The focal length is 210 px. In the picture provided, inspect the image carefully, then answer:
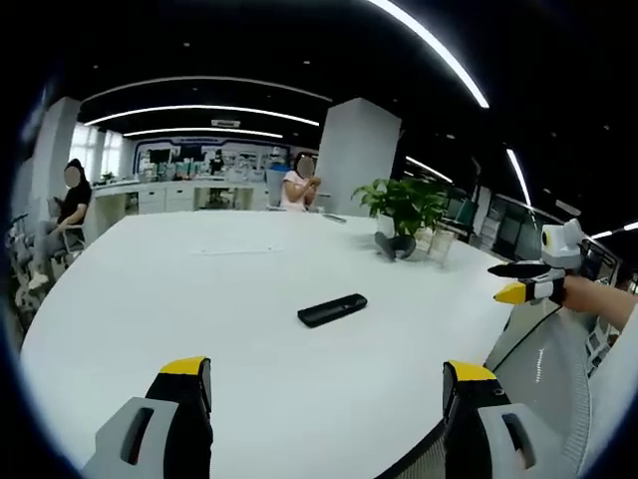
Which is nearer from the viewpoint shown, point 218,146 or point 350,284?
point 350,284

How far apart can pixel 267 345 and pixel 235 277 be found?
21.1cm

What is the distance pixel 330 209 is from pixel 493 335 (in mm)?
2923

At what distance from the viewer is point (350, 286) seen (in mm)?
500

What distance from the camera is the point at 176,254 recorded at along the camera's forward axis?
46.6 centimetres

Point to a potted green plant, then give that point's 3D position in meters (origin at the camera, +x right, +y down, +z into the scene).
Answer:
(404,204), at (0.282, -0.196, 0.746)

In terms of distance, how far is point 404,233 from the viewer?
2.578ft

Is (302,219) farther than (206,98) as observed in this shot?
No

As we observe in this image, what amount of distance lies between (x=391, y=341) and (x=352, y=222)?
984mm

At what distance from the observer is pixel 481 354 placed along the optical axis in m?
0.31

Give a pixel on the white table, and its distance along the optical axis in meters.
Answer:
(199,319), 0.289 meters

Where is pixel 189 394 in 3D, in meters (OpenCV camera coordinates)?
(-0.060, 0.059, 0.061)

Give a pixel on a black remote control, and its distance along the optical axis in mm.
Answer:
(332, 310), 378 mm

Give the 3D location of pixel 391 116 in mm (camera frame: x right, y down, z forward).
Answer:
(987, -2234, 2732)

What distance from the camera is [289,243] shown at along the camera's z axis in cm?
69.9

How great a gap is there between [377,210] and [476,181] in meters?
1.56

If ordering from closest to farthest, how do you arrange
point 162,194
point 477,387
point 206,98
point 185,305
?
point 477,387, point 185,305, point 162,194, point 206,98

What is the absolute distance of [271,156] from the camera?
4.48 metres

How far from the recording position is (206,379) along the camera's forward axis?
0.08m

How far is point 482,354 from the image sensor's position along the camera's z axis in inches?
12.02
